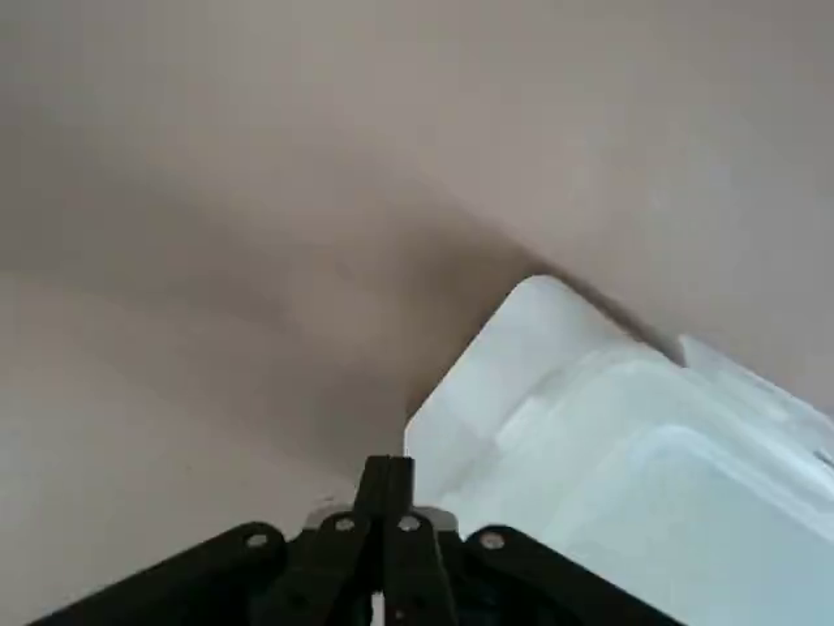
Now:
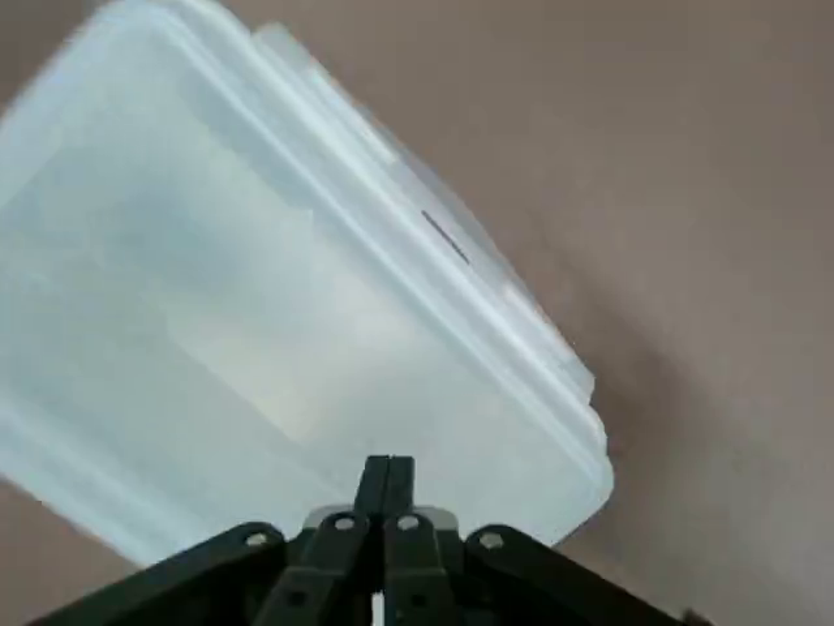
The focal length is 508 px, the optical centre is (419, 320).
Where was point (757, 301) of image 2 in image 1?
out of view
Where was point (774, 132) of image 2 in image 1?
out of view
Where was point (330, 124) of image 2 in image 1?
[747, 420]
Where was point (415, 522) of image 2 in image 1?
on the gripper
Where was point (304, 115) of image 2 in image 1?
[732, 424]
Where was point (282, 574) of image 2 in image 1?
on the gripper
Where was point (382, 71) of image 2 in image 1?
[648, 233]
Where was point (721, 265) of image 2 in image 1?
out of view
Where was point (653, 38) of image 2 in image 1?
out of view
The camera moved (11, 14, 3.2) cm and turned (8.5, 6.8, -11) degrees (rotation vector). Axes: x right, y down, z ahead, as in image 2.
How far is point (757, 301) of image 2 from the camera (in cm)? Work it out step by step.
Same point in image 1: out of view, so can't triangulate
Depth by eye ~ 31.2 cm
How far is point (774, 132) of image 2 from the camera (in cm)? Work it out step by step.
Same point in image 1: out of view, so can't triangulate
Depth by eye ~ 28.3 cm
